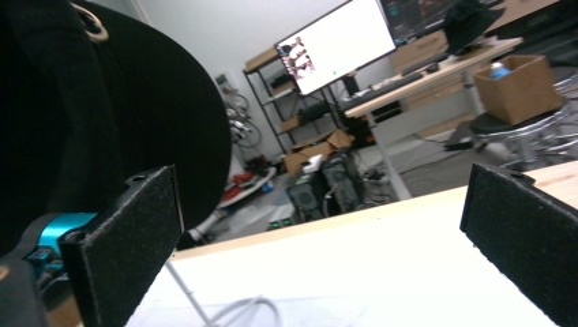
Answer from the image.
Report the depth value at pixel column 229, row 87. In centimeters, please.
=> 351 cm
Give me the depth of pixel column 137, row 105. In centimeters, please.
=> 17 cm
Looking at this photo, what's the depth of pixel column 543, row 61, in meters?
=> 0.92 m
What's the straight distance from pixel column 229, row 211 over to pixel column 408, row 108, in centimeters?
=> 199 cm
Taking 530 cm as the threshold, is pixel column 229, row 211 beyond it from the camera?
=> no
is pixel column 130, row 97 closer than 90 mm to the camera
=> no
